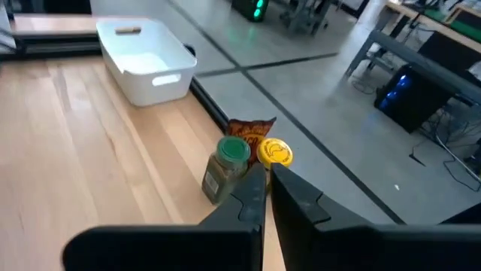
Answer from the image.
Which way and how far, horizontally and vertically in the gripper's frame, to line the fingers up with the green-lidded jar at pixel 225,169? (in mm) 30 to the left, 99 down
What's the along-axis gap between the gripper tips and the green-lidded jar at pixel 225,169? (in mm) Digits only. 186
